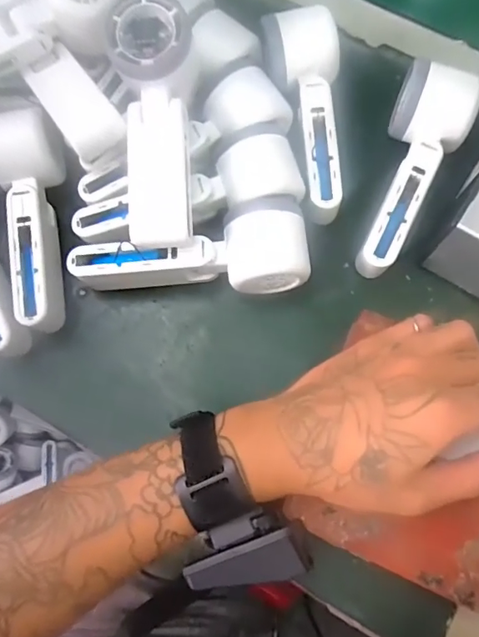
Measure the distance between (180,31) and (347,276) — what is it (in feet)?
0.671

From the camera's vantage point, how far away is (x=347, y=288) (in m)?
0.380

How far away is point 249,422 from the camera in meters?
0.288

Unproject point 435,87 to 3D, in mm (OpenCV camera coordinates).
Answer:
(140, -165, 354)

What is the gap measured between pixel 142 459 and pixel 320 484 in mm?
100

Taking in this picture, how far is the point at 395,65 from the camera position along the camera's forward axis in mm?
402

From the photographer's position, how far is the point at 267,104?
0.364 m

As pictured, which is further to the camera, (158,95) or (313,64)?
(313,64)

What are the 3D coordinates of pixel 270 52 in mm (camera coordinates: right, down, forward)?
(23, -200, 373)

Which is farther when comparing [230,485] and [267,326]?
[267,326]

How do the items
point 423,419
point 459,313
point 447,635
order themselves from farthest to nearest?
point 459,313
point 447,635
point 423,419

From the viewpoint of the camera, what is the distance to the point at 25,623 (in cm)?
26.6

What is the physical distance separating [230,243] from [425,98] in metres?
0.175

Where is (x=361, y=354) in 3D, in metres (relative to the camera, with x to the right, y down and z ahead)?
(0.072, 0.021, 0.297)

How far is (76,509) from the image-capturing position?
0.902 ft

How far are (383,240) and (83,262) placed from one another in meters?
0.212

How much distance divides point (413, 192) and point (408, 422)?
0.177m

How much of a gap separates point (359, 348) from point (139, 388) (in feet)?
0.535

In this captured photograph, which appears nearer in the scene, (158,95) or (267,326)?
(158,95)

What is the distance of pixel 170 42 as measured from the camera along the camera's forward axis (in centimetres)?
32.7

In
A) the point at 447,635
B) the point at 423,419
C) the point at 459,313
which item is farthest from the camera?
the point at 459,313

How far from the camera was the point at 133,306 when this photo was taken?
38.2 cm

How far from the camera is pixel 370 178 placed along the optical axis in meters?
0.388
